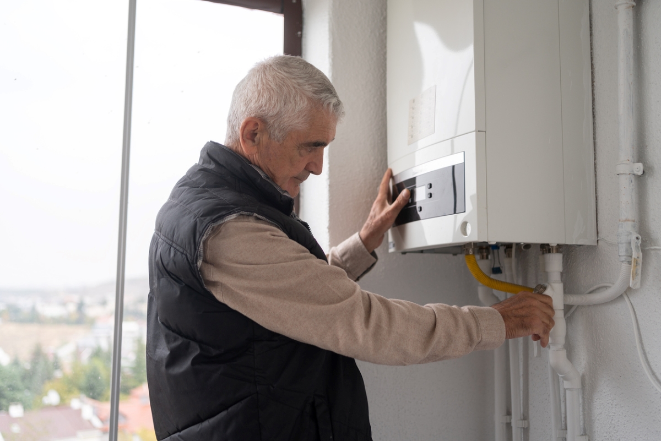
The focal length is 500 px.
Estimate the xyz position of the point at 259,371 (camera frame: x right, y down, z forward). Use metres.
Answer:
(-0.12, 0.25, 0.83)

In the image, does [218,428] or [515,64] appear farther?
[515,64]

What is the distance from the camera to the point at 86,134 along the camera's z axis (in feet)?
4.27

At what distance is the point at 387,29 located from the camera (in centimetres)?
137

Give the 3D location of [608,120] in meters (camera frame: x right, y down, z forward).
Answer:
(0.58, -0.21, 1.05)

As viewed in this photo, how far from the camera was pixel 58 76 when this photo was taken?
1.29m

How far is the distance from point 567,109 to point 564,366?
1.79 feet

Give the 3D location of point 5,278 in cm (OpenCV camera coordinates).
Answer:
(-78, 14, 121)

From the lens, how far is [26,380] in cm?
123

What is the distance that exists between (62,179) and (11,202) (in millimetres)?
126

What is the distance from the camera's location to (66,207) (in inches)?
50.2

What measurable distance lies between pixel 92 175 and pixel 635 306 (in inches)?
50.8

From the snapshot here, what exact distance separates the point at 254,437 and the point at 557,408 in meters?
0.72

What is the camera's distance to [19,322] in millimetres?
1217

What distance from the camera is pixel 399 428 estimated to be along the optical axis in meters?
1.33

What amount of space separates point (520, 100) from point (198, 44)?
917 mm

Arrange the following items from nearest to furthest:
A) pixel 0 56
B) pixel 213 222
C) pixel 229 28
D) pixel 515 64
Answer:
pixel 213 222
pixel 515 64
pixel 0 56
pixel 229 28

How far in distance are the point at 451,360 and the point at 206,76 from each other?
1.07 metres

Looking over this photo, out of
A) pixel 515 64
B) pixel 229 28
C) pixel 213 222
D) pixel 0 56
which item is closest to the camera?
pixel 213 222

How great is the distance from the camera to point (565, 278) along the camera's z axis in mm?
1157

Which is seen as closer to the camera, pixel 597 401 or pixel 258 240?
pixel 258 240

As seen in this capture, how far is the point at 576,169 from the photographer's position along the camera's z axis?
1.05 meters

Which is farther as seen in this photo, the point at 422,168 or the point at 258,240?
the point at 422,168
